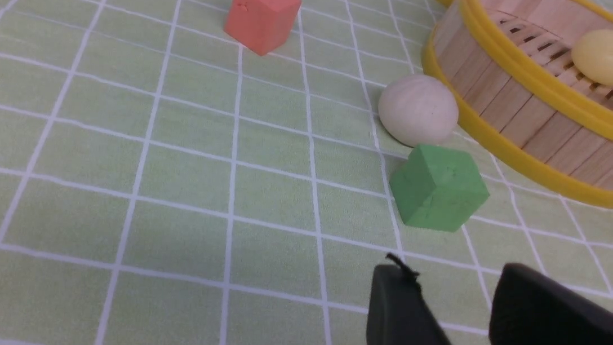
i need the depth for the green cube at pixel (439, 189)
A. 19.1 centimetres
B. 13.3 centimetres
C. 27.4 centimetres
C
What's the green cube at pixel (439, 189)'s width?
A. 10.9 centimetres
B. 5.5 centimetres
B
